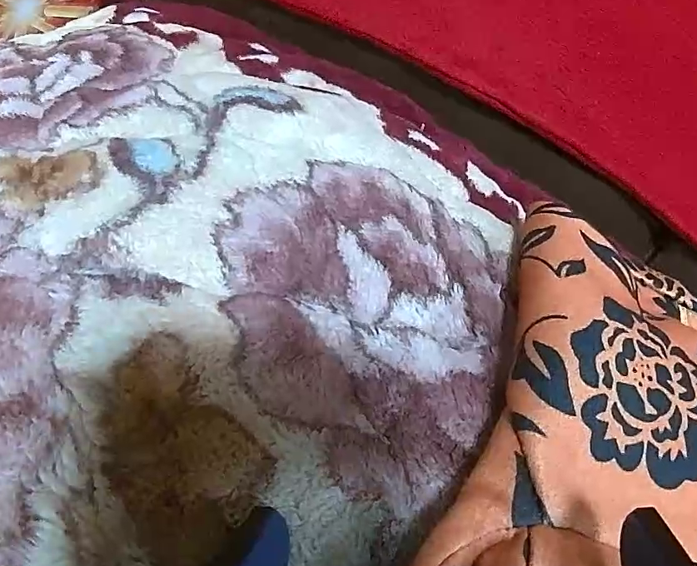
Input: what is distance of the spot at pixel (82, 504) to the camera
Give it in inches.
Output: Roughly 3.6 inches from the viewpoint.
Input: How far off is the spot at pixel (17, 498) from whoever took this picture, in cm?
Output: About 8.6 centimeters.
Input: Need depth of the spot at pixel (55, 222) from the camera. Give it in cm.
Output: Close to 15.1 centimeters.
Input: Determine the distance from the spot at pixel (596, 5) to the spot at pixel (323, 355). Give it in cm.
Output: Roughly 36.6 centimeters.
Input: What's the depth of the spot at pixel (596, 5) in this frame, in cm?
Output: 33.1 centimeters from the camera.
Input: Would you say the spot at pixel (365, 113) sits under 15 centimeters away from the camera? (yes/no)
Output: No
